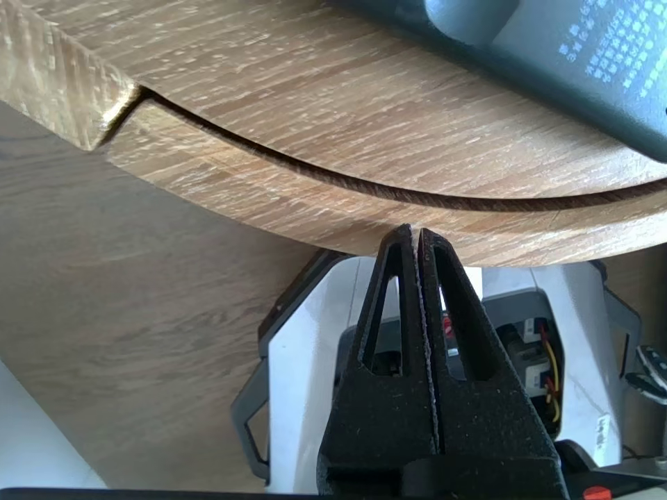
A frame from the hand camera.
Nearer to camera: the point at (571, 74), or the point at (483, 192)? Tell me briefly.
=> The point at (571, 74), I think.
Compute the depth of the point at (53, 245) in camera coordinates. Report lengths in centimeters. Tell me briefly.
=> About 72 centimeters.
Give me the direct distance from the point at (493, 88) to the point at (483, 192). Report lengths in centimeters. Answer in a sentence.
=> That's roughly 3 centimeters.
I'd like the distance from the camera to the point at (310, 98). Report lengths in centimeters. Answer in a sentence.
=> I'd estimate 11 centimeters.
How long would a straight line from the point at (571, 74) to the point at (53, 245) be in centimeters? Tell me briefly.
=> 78 centimeters or so.
